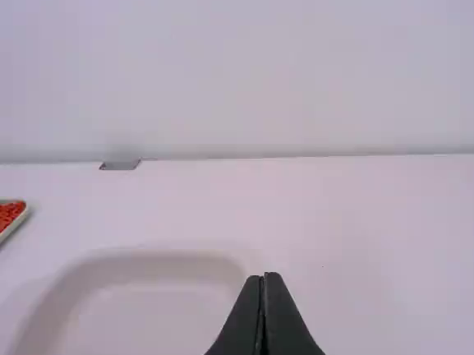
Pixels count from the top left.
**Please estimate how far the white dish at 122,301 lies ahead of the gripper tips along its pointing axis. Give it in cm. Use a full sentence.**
Depth-wise, along the approach, the white dish at 122,301 lies in front of the fingers by 16.1 centimeters.

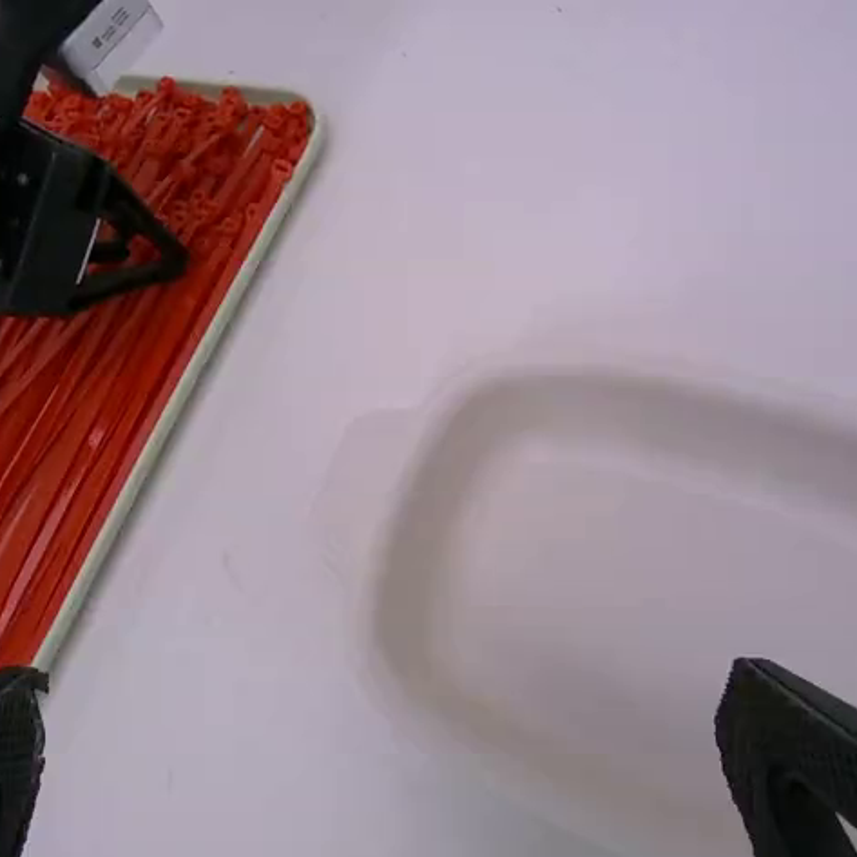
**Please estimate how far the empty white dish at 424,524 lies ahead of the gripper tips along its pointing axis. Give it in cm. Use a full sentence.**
Depth-wise, along the approach, the empty white dish at 424,524 lies in front of the fingers by 15.0 centimeters.

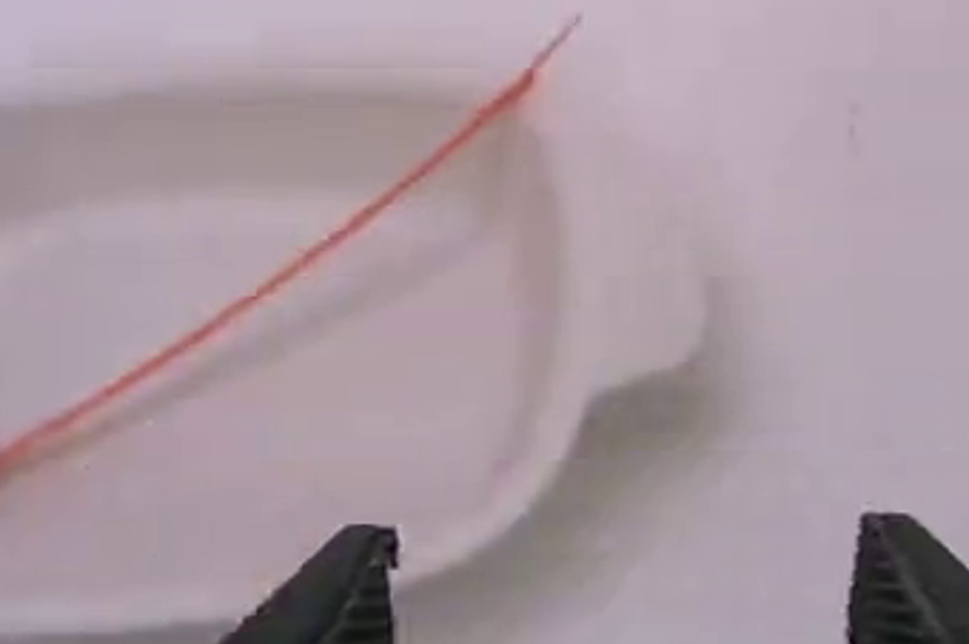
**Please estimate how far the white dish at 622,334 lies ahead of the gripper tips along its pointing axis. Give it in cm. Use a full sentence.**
Depth-wise, along the approach, the white dish at 622,334 lies in front of the fingers by 13.1 centimeters.

